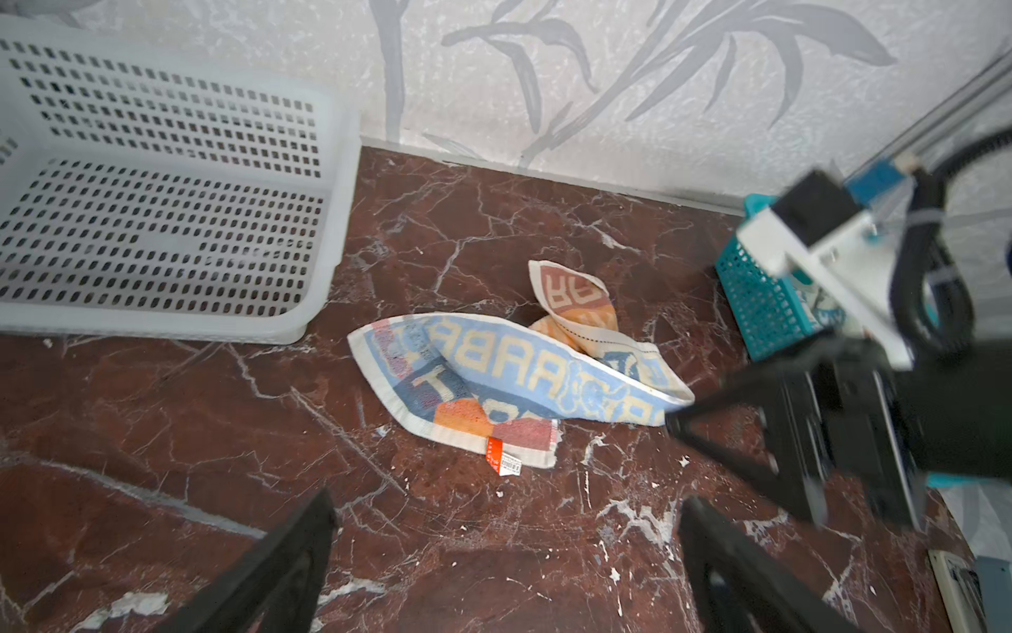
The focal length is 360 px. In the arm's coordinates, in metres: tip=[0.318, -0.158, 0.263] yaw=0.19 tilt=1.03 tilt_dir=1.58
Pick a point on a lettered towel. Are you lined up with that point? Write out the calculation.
Lettered towel: pixel (472, 379)
Where the gripper would land if lowered straight down: (417, 537)
Gap right in the picture ≈ 0.035 m
Gap up in the picture ≈ 0.123 m
Picture right, in the arm's axes = (cos(yaw), sin(yaw)) = (cos(0.19), sin(0.19)) = (0.982, 0.189)
Picture up, in the arm's axes = (-sin(yaw), cos(yaw)) = (-0.189, 0.982)
Move = gap right × picture right + gap up × picture up = 0.035 × (0.982, 0.189) + 0.123 × (-0.189, 0.982) = (0.011, 0.127) m
Target = tip + move = (0.318, -0.158) + (0.011, 0.127) = (0.329, -0.031) m
Length of the move = √(0.011² + 0.127²) = 0.127 m
Lined up (within 0.02 m)? 0.127 ≥ 0.02, so no
